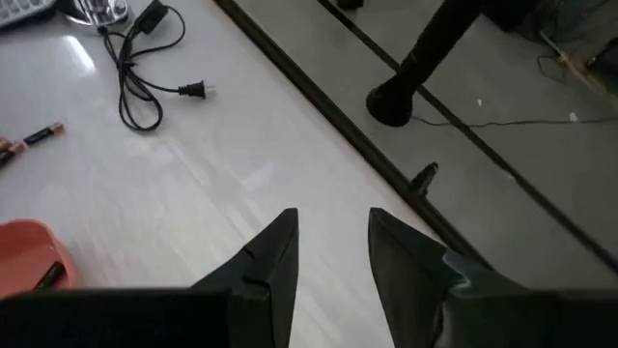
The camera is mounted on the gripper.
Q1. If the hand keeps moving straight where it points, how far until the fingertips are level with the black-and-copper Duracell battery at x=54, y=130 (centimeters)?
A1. 29.3 cm

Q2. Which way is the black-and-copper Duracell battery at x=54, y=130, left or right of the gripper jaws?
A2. left

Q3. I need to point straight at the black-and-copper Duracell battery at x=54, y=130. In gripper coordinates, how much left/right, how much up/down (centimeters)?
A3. left 33.1 cm, down 3.1 cm

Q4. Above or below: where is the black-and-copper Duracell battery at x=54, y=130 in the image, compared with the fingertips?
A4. above

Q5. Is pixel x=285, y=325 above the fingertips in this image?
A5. no

